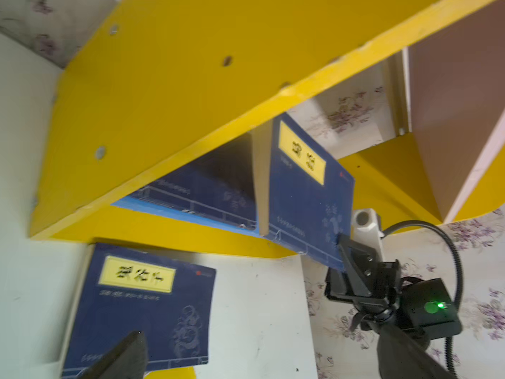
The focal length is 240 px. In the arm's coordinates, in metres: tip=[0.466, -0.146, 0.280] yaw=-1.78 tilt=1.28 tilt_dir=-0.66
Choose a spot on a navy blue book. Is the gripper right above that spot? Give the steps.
Navy blue book: pixel (147, 293)
Spot straight below the gripper: (20, 362)
Offset right in the image ≈ 0.095 m
Offset up in the image ≈ 0.073 m
Image right, in the arm's axes = (cos(yaw), sin(yaw)) = (cos(-1.78), sin(-1.78)) = (-0.208, -0.978)
Image up, in the arm's axes = (-sin(yaw), cos(yaw)) = (0.978, -0.208)
Move = offset right × image right + offset up × image up = 0.095 × (-0.208, -0.978) + 0.073 × (0.978, -0.208) = (0.052, -0.108) m
Target = tip + move = (0.466, -0.146) + (0.052, -0.108) = (0.518, -0.254) m
Distance to move = √(0.052² + (-0.108)²) = 0.120 m
Lined up (within 0.02 m)? 0.120 ≥ 0.02, so no
